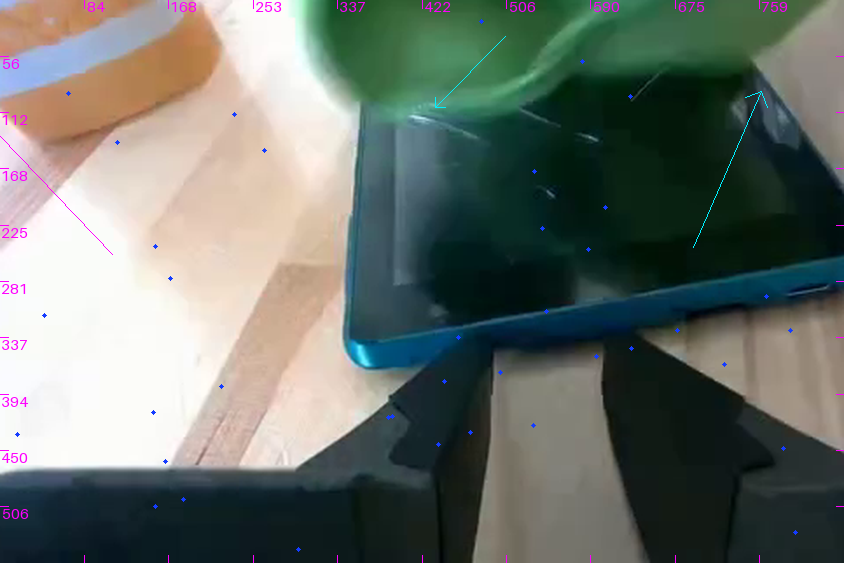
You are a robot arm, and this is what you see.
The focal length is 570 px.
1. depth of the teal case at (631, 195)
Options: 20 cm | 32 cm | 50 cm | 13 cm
13 cm
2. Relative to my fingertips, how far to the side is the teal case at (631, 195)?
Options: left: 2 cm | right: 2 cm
right: 2 cm
